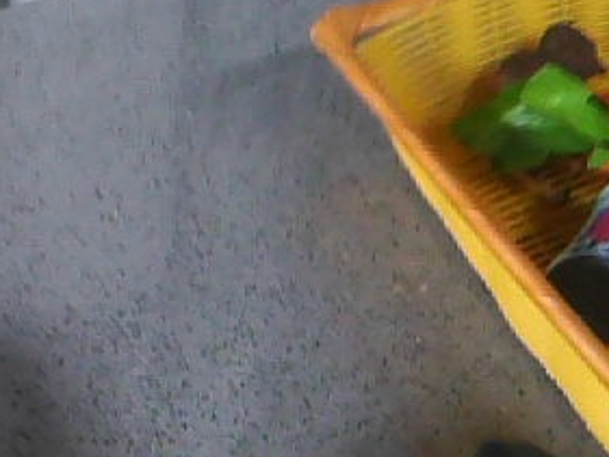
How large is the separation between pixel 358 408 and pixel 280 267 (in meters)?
0.076

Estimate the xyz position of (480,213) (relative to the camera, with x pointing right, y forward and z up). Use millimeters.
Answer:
(69, 430, 6)

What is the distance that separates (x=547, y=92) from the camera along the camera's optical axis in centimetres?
49.0

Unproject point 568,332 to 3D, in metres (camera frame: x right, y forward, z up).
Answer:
(0.094, 0.391, -0.037)

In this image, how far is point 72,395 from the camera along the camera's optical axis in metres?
0.422

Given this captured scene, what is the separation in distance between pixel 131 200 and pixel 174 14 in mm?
133

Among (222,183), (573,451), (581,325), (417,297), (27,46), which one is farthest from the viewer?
(27,46)

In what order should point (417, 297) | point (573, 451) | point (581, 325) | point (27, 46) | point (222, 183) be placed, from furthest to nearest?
point (27, 46)
point (222, 183)
point (417, 297)
point (573, 451)
point (581, 325)

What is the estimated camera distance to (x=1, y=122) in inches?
20.12

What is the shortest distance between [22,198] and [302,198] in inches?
5.11

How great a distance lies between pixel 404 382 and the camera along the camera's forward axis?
438 millimetres

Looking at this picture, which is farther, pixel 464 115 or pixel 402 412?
pixel 464 115

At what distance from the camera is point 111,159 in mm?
504

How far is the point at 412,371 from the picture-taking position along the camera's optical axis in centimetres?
44.1

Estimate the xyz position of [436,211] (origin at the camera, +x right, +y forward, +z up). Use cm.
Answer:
(6.0, 49.6, 0.8)

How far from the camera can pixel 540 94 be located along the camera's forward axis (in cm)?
49.1

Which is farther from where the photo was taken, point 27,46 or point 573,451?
point 27,46

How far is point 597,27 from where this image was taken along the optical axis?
1.802 ft

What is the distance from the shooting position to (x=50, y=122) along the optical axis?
0.515 m

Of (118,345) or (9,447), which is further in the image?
(118,345)

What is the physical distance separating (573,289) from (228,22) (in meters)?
0.232

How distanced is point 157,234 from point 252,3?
0.168 metres

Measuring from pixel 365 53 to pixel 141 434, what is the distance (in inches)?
7.92
